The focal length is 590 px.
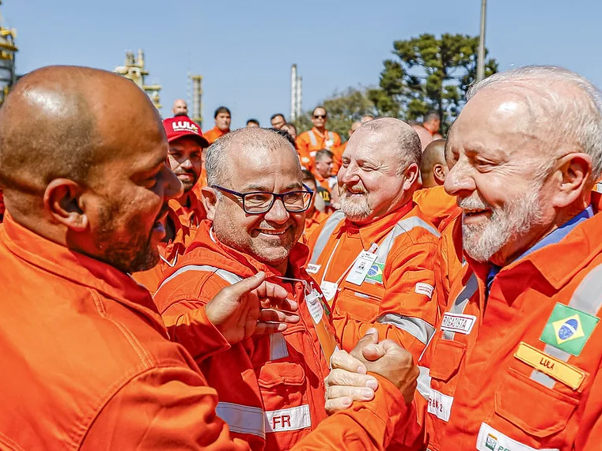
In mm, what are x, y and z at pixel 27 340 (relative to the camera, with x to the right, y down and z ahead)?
(-722, 305, 1552)

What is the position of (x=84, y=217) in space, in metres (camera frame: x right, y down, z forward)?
(-0.62, -0.02, 1.69)

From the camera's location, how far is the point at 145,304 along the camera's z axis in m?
1.85

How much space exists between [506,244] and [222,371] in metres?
1.30

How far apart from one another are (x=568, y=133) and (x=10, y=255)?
2.03m

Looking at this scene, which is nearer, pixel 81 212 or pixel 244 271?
pixel 81 212

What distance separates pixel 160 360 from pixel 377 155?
3.35m

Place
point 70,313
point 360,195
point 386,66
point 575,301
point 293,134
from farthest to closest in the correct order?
point 386,66
point 293,134
point 360,195
point 575,301
point 70,313

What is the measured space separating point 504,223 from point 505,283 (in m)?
0.25

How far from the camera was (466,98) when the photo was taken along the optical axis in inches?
115

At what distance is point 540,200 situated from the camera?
7.73 feet

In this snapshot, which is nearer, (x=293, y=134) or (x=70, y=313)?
(x=70, y=313)

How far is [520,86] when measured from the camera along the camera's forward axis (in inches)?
94.2

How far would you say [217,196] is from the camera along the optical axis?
3085 millimetres

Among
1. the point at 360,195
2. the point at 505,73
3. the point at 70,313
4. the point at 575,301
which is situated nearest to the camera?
the point at 70,313

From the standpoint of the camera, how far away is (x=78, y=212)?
169cm

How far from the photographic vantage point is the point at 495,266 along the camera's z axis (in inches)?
104

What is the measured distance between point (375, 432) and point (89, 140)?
1478 mm

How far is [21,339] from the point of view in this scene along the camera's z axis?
156 cm

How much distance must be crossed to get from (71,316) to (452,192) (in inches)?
64.9

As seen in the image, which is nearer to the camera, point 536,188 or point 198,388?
point 198,388

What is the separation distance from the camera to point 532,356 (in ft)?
7.08

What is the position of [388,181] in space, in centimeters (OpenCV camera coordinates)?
(69, -35, 464)
